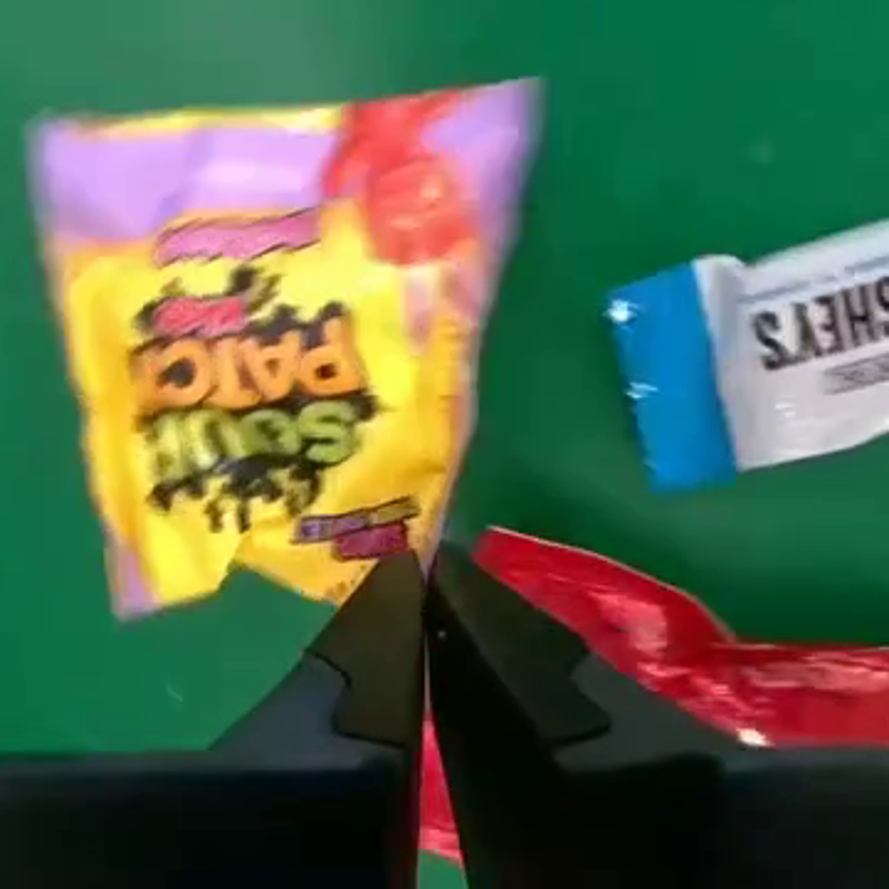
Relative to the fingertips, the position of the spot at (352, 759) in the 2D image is lower.
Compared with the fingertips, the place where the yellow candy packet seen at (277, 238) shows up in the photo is higher.
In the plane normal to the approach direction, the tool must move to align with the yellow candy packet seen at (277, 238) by 22 mm to the left and 43 mm up.
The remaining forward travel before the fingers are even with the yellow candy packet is 22 mm.
